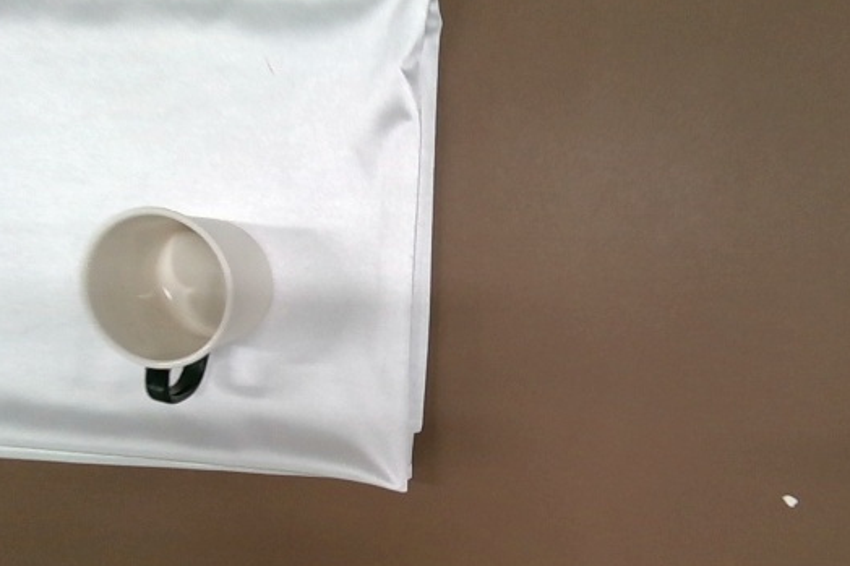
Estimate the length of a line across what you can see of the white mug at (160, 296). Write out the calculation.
Physical size ≈ 11.1 cm
Opposite edges: (115, 344), (231, 222)
Size in the image = sqrt((231 - 115)^2 + (344 - 222)^2) = 168 px
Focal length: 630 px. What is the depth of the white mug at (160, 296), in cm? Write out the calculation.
Depth = focal length * physical size / size in the image = 630 * 11.1 / 168 = 41.6 cm
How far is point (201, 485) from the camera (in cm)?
48.8
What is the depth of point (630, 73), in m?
0.409
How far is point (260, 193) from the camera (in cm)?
43.5
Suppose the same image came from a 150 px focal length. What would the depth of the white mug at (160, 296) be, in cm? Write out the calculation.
Depth = focal length * physical size / size in the image = 150 * 11.1 / 168 = 9.9 cm
